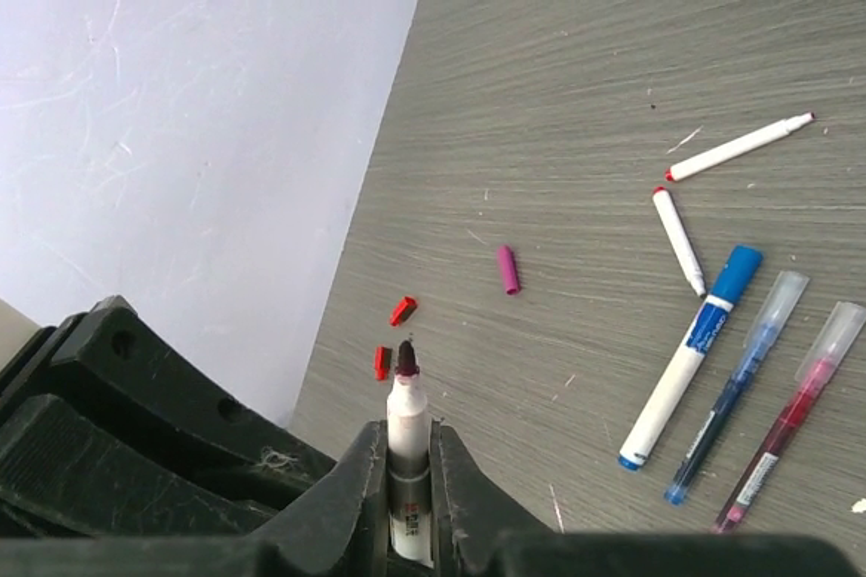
Which way is the blue-capped pen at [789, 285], left or right of the gripper jaws? The blue-capped pen? right.
What's the fingertip-to-target distance if the target is the magenta cap? 13.8 inches.
Along the approach axis only, how far from the fingertips to the blue-capped pen? 5.6 inches from the fingertips.
